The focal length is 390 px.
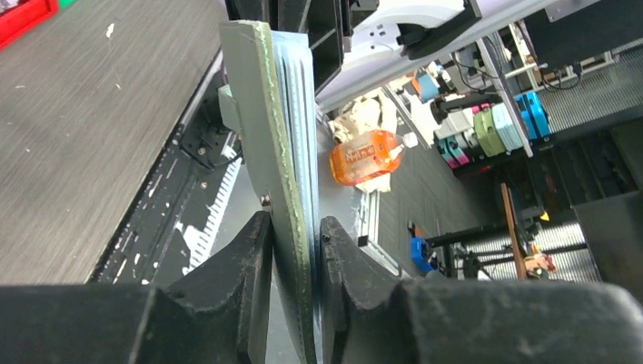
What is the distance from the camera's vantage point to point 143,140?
0.535 metres

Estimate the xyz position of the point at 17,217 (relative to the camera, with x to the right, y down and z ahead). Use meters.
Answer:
(-0.311, 0.037, 0.382)

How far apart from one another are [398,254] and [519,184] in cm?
287.7

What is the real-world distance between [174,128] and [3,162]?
239 millimetres

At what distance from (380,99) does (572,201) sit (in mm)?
4843

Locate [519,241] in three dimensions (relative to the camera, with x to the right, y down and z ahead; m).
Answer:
(1.499, 0.447, 3.076)

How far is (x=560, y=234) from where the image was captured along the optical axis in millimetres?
4151

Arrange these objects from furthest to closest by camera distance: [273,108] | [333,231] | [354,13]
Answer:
[354,13] → [333,231] → [273,108]

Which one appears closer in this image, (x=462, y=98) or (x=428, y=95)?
(x=462, y=98)

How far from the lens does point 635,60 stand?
4892mm

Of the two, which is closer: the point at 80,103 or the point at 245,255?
the point at 245,255

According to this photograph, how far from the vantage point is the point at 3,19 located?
382 millimetres

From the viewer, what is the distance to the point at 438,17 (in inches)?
18.92

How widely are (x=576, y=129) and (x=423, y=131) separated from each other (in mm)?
4398

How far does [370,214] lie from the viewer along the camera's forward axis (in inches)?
41.07

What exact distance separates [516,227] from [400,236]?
2.984 feet

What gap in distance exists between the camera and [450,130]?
5163mm

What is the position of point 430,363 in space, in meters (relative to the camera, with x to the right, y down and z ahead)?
(0.008, 0.014, 0.031)

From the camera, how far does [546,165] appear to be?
522.4cm

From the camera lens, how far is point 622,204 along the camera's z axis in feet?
13.152

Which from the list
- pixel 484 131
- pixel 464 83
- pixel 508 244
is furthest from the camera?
pixel 484 131

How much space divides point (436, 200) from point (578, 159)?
1.988 meters

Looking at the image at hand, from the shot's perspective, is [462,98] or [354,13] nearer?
[354,13]
